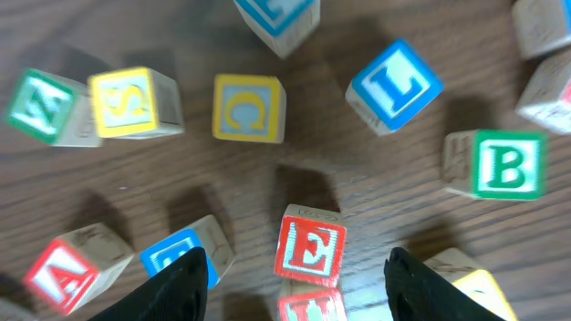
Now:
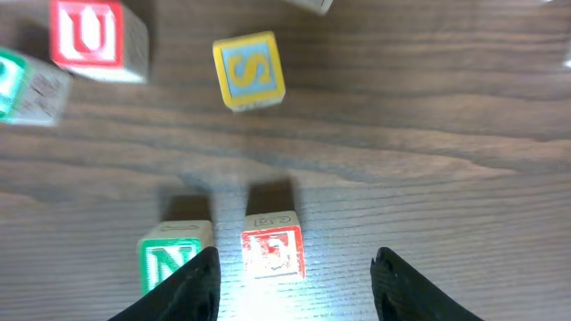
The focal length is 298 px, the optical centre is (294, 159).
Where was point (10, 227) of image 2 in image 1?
out of view
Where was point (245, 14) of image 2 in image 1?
[416, 219]
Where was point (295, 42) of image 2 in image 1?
[475, 229]
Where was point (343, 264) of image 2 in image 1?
out of view
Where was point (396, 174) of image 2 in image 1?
out of view
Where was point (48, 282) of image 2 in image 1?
out of view
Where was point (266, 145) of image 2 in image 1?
out of view
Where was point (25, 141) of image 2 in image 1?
out of view
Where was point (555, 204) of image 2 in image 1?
out of view
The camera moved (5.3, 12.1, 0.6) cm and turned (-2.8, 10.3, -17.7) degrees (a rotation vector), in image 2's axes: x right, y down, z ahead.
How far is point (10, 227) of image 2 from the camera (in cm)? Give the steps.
Match in image 1: out of view, so can't triangulate
Depth ≈ 16.3 cm
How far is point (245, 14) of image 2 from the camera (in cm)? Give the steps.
Match in image 1: (416, 219)
Lens distortion: small
Corrected for the turn = (416, 219) rotated by (2.8, -10.3, 17.7) degrees = (337, 226)
Disparity in y = 226 − 14 = 212 px
Pixels from centre = 226 − 159 = 67 px
Depth = (focal length × move down − pixels from centre × move ahead) ÷ disparity = (298 × 12.1 − 67 × 0.6) ÷ 212 = (3605.8 − 40.2) ÷ 212 = 3565.6 ÷ 212 = 16.8 cm
